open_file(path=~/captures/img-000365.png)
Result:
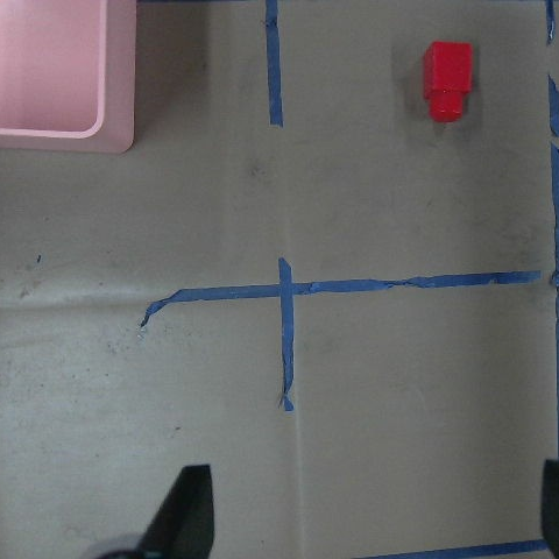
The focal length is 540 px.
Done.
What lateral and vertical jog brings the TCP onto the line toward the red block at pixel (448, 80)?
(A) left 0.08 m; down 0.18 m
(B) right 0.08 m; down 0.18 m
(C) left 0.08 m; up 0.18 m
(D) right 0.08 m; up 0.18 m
D
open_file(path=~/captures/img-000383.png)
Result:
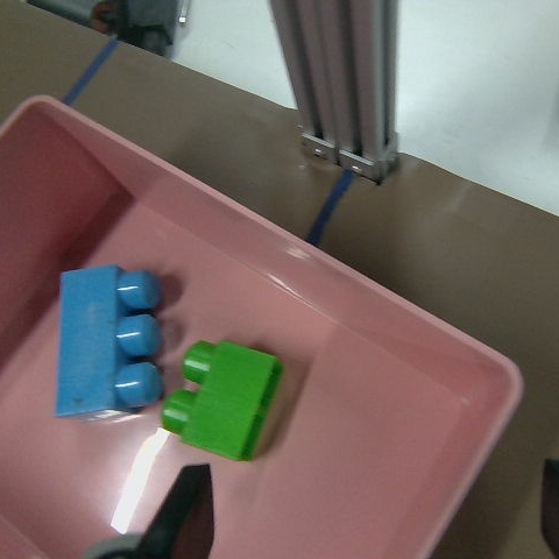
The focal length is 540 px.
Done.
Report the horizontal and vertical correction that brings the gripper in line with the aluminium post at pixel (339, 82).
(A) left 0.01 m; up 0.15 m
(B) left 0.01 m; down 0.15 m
A
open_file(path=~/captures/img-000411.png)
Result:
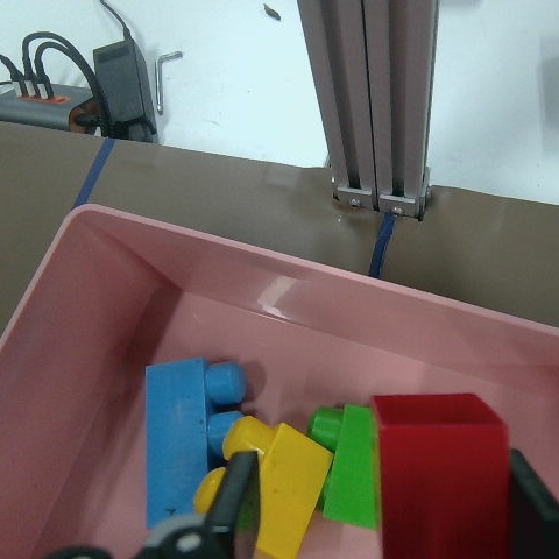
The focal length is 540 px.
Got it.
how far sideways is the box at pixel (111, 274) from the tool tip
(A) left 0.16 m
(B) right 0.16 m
A
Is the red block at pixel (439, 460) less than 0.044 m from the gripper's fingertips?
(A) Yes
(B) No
A
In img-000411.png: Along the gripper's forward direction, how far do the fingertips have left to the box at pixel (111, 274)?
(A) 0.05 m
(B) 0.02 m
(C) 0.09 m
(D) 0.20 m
D
